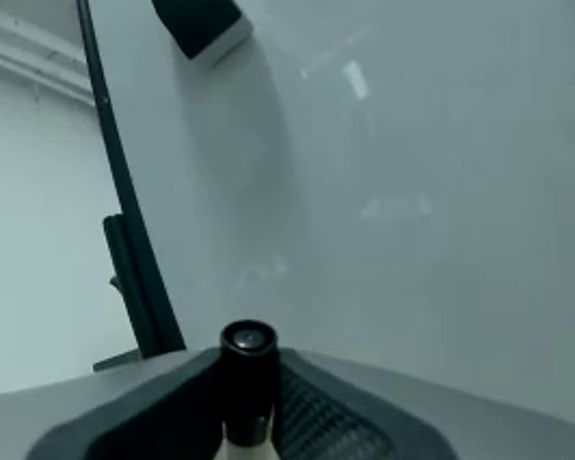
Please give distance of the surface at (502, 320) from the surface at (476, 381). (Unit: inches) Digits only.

1.4

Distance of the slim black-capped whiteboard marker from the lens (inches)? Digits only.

4.2

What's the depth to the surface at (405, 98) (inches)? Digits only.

7.0

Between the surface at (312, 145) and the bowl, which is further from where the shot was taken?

Can't see any bowl.

